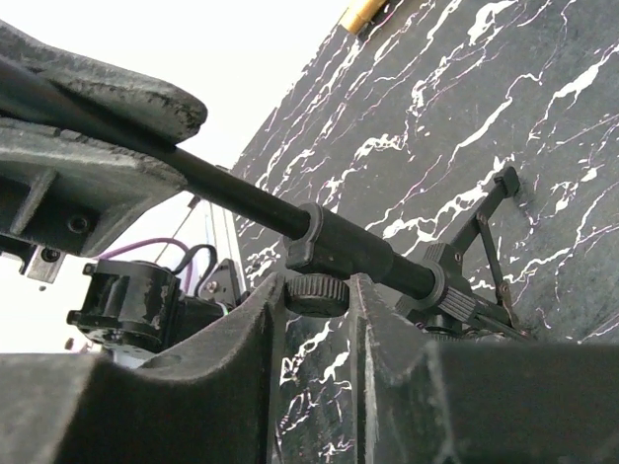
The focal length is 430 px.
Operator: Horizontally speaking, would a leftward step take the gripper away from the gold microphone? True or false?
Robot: true
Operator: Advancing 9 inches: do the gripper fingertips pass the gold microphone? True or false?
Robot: false
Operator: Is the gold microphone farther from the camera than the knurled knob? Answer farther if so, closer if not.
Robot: farther
